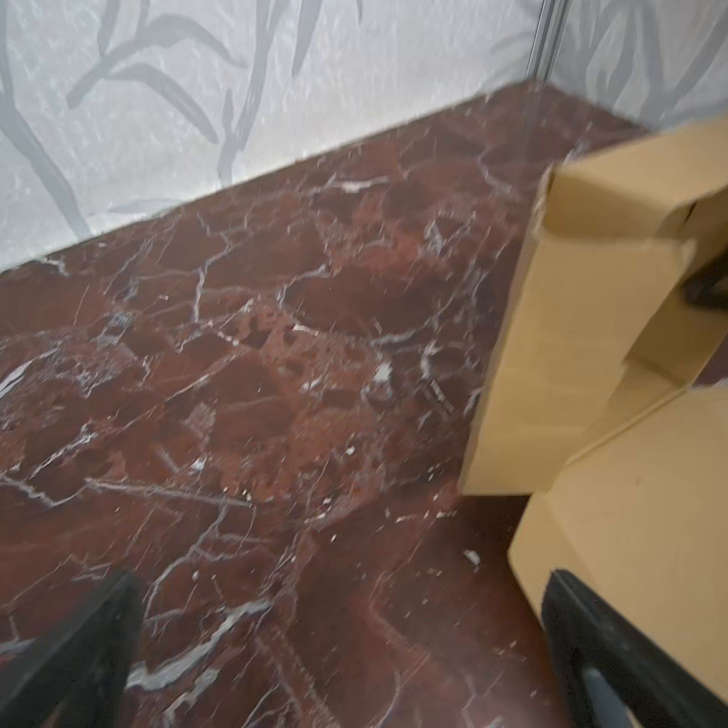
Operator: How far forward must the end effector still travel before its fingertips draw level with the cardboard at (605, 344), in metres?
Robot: 0.088 metres.
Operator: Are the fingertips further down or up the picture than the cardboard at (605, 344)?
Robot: Down.
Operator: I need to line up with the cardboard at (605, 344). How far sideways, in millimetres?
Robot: Right by 106 millimetres.
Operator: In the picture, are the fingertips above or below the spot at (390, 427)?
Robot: Below.
